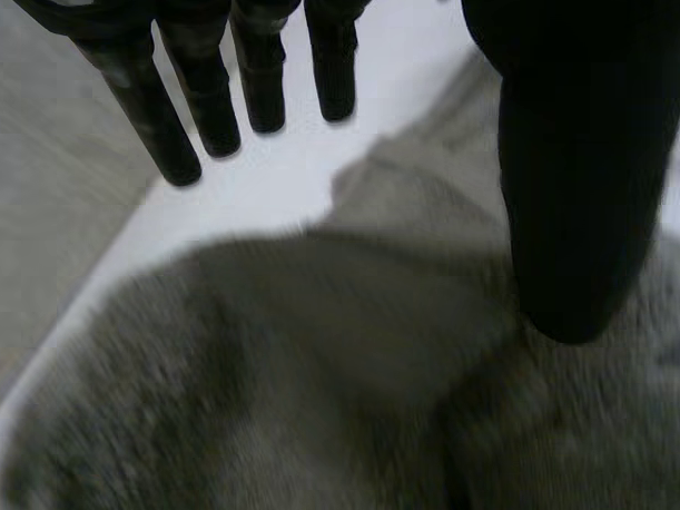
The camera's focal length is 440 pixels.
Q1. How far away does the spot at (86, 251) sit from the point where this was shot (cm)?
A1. 63.8 centimetres

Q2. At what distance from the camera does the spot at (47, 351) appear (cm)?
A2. 57.1 centimetres

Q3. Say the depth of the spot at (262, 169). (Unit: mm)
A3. 482 millimetres

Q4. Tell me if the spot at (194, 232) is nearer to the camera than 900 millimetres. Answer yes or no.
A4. yes

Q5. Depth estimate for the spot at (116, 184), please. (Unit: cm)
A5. 66.8 centimetres

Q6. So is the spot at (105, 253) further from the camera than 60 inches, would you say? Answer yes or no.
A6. no

